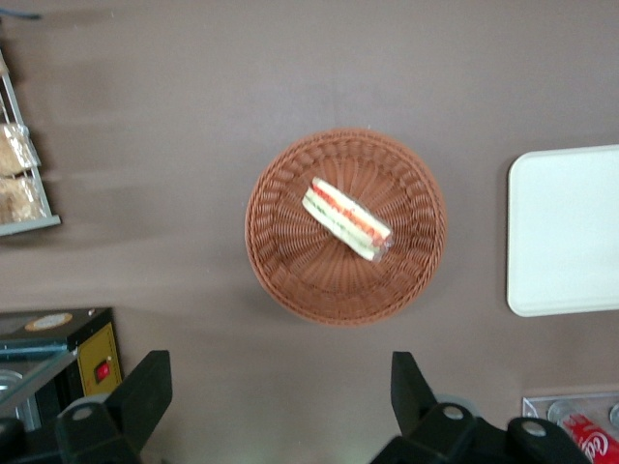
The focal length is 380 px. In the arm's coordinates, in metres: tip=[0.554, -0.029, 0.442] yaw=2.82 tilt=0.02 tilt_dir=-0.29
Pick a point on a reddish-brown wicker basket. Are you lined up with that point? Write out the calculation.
Reddish-brown wicker basket: at (304, 266)
Where the gripper would land: (307, 224)
Offset right in the picture ≈ -0.006 m
Offset up in the picture ≈ -0.066 m
Picture right, in the arm's axes = (cos(yaw), sin(yaw)) = (cos(2.82), sin(2.82)) = (-0.949, 0.316)
Picture up, in the arm's axes = (-sin(yaw), cos(yaw)) = (-0.316, -0.949)
Move = offset right × picture right + offset up × picture up = -0.006 × (-0.949, 0.316) + (-0.066) × (-0.316, -0.949) = (0.027, 0.061) m
Goal = tip + move = (0.554, -0.029) + (0.027, 0.061) = (0.581, 0.032) m
Distance to move = √(0.027² + 0.061²) = 0.067 m
Lined up (within 0.02 m)? 0.067 ≥ 0.02, so no
